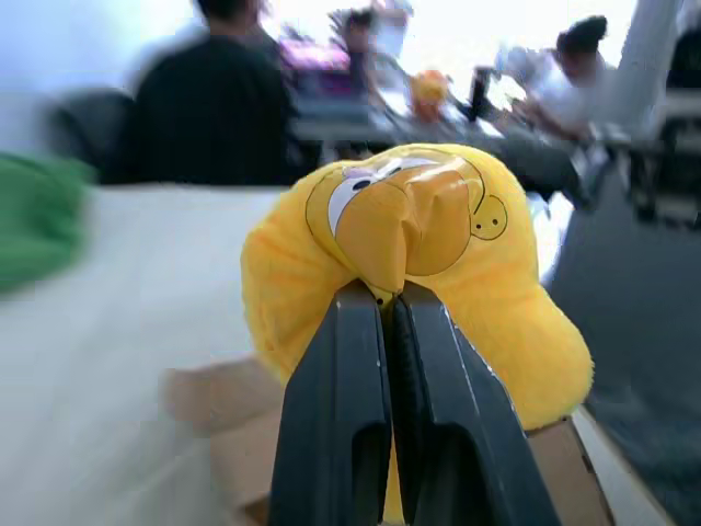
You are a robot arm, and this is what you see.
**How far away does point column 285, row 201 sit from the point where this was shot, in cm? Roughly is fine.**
approximately 13 centimetres

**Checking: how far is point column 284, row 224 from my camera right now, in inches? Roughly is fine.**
approximately 5 inches

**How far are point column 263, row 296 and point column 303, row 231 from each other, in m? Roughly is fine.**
approximately 0.02 metres

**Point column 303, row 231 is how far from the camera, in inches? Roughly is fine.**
approximately 5 inches

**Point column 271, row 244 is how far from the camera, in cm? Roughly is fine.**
approximately 12 centimetres

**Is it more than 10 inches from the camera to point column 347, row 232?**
no

